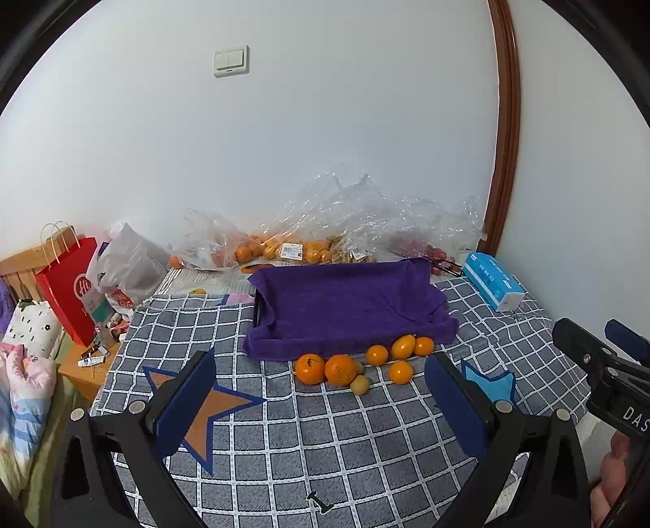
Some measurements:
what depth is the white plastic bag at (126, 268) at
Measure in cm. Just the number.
50.2

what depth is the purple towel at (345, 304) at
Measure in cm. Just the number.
46.7

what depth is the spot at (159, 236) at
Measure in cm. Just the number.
62.7

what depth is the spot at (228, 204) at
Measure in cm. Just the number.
60.7

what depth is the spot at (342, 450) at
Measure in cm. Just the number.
24.1

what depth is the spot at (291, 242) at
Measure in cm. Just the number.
59.8

